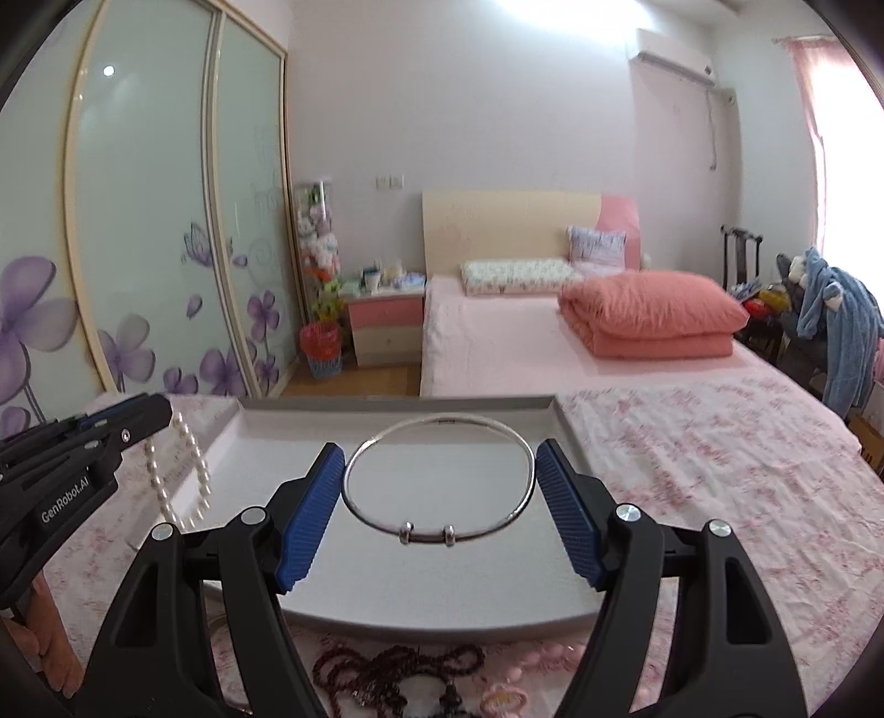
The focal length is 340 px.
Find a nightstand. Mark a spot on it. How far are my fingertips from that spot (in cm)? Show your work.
Where the fingertips would meet: at (444, 452), depth ≈ 12.9 cm
Nightstand: at (388, 317), depth ≈ 193.6 cm
Ahead = object depth − fingertip depth = 193.6 − 12.9 = 180.7 cm
Right of the fingertips ≈ -30.9 cm
Down from the fingertips ≈ -27.1 cm
Straight-line distance = √(ahead² + right² + down²) = √(180.7² + (-30.9)² + (-27.1)²) = 185.3 cm
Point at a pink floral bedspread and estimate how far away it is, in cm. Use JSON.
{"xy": [670, 437], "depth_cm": 27.2}
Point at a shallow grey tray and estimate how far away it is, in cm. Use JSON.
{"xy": [511, 584], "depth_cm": 16.9}
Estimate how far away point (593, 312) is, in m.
1.102
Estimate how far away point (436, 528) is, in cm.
21.3
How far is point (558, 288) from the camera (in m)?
1.704
